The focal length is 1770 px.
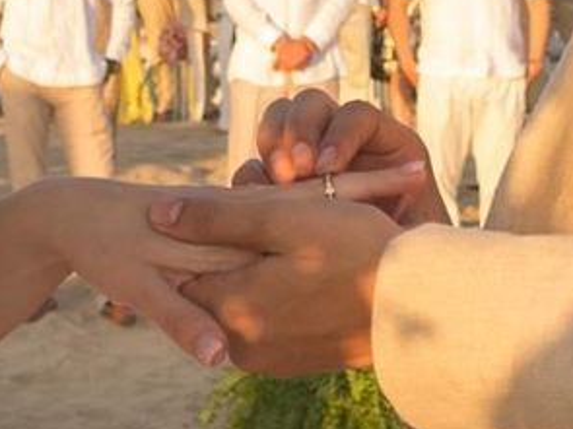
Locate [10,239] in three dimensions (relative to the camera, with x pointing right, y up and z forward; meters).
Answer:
(-0.38, -0.03, 2.45)

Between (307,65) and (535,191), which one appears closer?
(535,191)

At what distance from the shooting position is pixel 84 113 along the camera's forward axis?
30.4 ft

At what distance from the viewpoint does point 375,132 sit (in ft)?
7.93

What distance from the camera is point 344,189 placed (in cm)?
227

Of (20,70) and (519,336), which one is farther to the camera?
(20,70)

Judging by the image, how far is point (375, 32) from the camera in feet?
41.6

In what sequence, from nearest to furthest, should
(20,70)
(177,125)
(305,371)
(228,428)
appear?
(305,371) < (228,428) < (20,70) < (177,125)

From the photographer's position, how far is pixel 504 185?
2.29 m

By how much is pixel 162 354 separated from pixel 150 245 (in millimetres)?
6138

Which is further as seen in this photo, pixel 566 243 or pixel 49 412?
pixel 49 412

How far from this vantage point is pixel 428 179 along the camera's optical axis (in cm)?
242

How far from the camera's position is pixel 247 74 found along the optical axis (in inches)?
382

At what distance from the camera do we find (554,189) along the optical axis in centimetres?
228

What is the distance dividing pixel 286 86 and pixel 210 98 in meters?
7.55

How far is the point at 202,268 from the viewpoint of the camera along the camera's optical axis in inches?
89.1

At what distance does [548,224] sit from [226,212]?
44cm

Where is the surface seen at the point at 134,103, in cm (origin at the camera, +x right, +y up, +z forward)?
(-143, 105, 1681)

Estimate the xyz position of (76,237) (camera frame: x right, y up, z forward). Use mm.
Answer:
(-291, -32, 2470)

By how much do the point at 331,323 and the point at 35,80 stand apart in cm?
739

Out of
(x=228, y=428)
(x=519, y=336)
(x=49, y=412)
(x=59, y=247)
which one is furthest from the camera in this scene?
(x=49, y=412)

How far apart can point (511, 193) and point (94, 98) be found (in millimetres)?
7147

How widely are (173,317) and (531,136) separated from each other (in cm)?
52
